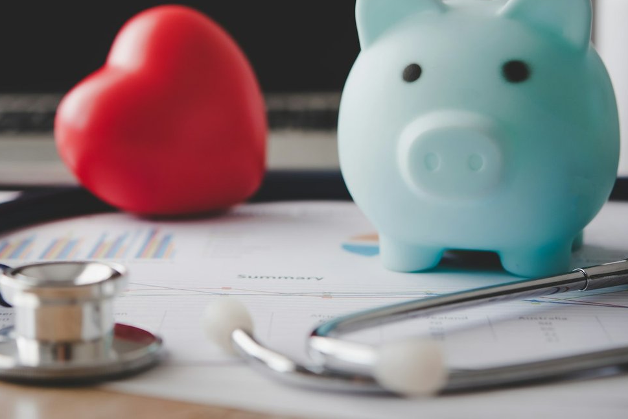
The estimated depth of the blue piggy bank from the camera is 39.1 centimetres.
The red heart is approximately 6.9 centimetres in width.
The red heart is at a depth of 47.8 centimetres.
